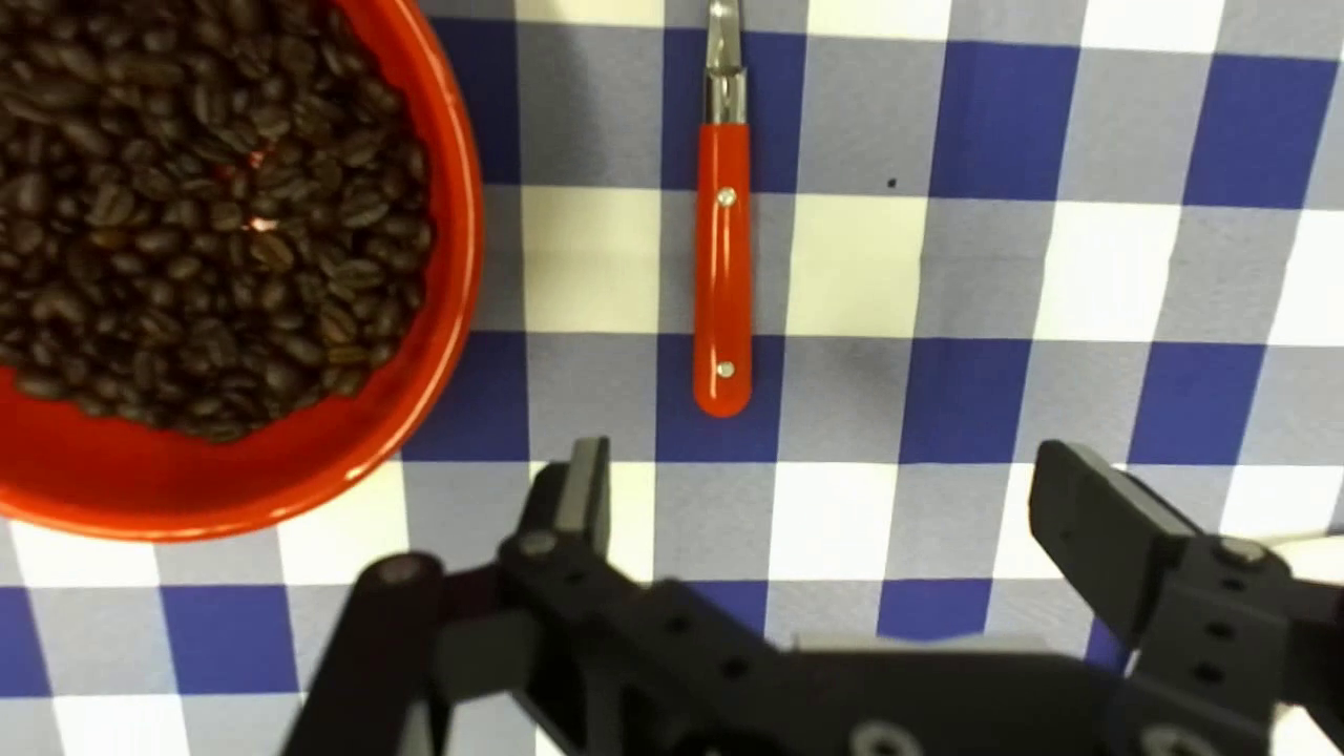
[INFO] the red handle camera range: 22.4 cm
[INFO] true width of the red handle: 1.6 cm
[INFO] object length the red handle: 8.6 cm
